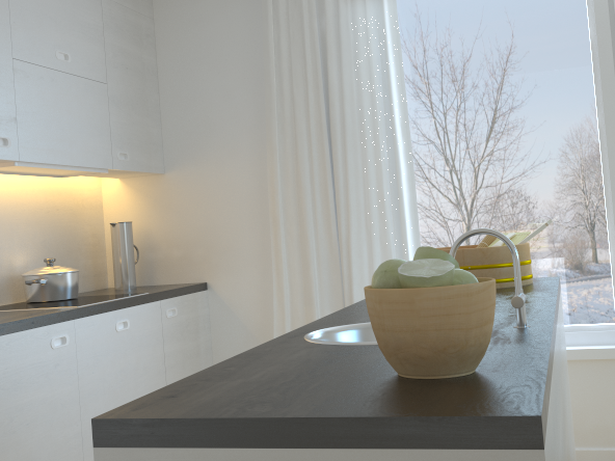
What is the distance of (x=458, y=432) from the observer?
1.14 m

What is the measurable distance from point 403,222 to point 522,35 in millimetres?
1081

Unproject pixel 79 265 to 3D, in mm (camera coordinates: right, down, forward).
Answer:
(-1196, 183, 4767)

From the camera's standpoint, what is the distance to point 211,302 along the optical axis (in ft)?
16.1

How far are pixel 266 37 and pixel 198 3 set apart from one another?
47 cm

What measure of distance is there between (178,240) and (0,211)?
1.09 m

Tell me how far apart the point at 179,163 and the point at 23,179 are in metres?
0.91

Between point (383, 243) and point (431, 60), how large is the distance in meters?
0.96

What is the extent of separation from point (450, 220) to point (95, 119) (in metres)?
1.81

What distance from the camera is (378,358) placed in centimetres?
167

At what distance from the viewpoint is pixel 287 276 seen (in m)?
4.71

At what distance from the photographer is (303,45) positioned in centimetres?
466

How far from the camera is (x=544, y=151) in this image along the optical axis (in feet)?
14.8

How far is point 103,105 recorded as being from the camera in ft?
14.2

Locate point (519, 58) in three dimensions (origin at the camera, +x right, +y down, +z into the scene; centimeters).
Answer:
(103, -84, 454)

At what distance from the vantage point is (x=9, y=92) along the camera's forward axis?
141 inches

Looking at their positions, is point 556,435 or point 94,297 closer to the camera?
point 556,435

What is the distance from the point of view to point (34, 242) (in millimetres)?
4372

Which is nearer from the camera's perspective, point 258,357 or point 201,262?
point 258,357

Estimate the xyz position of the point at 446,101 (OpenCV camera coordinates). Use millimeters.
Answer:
(692, -649, 4634)

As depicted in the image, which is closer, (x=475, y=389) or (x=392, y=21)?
(x=475, y=389)

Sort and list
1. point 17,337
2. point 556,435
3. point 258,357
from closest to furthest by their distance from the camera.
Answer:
point 556,435, point 258,357, point 17,337

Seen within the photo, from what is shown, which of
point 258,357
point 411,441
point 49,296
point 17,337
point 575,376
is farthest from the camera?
point 575,376
